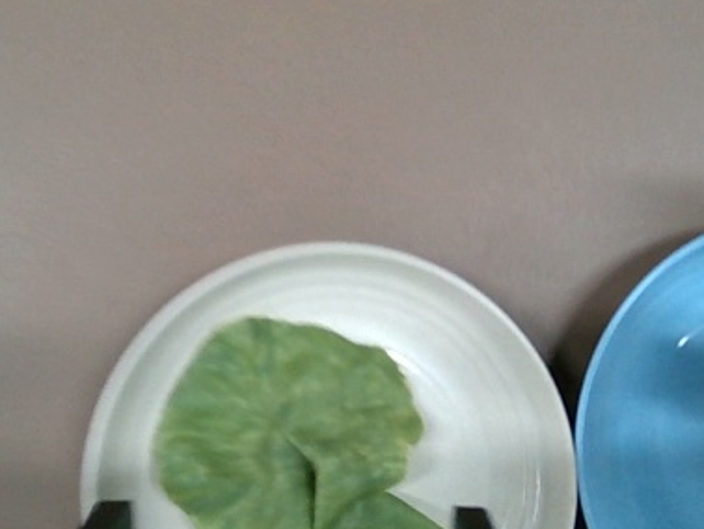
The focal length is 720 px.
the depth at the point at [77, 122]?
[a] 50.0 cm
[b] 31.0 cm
b
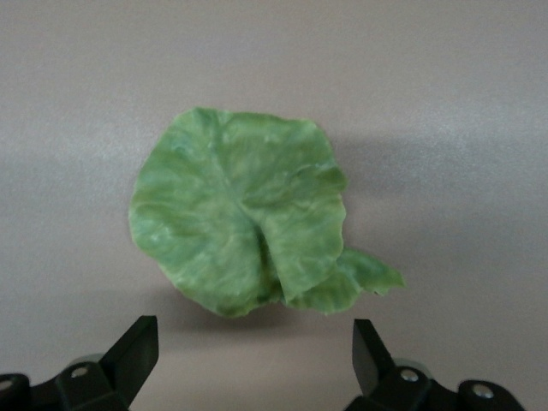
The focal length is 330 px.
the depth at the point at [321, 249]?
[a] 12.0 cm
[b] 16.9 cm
b
